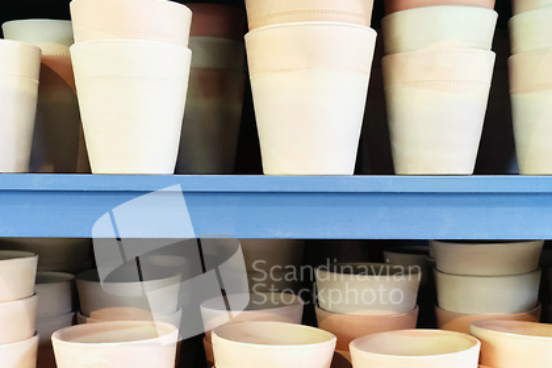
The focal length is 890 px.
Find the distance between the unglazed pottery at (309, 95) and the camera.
0.905 metres.
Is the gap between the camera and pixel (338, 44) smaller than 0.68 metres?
Nope.
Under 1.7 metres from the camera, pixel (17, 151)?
Yep.
